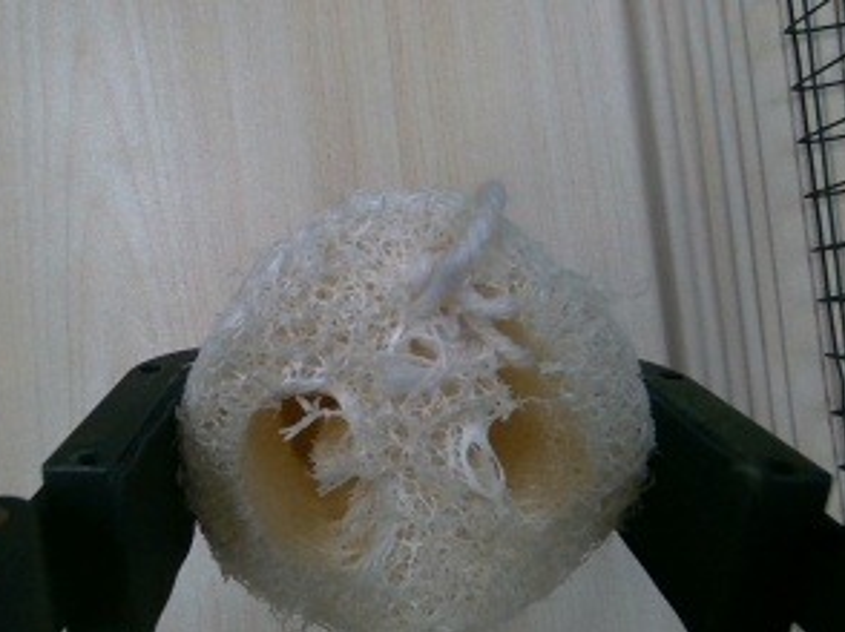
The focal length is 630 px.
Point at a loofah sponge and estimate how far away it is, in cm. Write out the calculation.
Position in the image: (418, 423)
Opposite edges: (239, 575), (571, 274)
Span in pixels = √((571 − 239)² + (575 − 274)²) = 448 px
Physical span ≈ 5.6 cm
Distance = focal length × physical span ÷ span in pixels = 630 × 5.6 ÷ 448 = 7.9 cm
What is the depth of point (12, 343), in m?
0.164
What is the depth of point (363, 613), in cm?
7.5
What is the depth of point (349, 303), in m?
0.072
